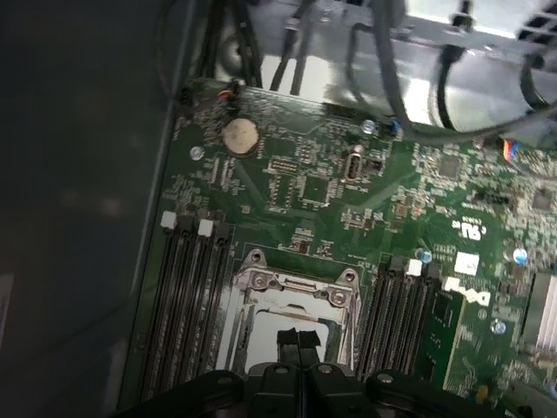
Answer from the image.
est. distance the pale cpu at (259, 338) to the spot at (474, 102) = 20 cm.
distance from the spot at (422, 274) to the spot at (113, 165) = 17 cm.
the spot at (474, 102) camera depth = 22 cm.
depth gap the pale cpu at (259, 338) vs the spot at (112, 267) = 3 cm.
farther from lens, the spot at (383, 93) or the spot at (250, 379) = The spot at (383, 93).
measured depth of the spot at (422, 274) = 19 cm.
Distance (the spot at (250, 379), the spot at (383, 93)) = 18 cm.
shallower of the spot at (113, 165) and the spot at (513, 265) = The spot at (113, 165).
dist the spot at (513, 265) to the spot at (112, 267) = 22 cm.
